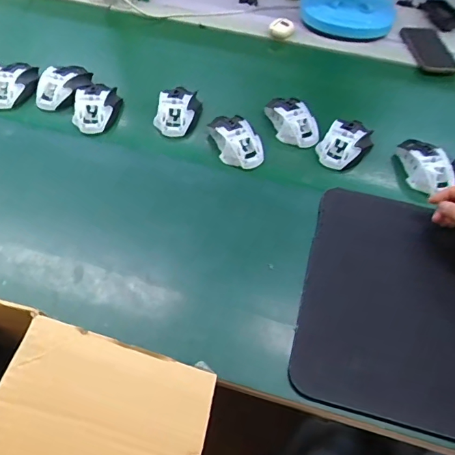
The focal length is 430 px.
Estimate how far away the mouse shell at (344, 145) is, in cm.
67.8
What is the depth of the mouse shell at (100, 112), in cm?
70.1
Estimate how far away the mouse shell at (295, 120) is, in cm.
70.2
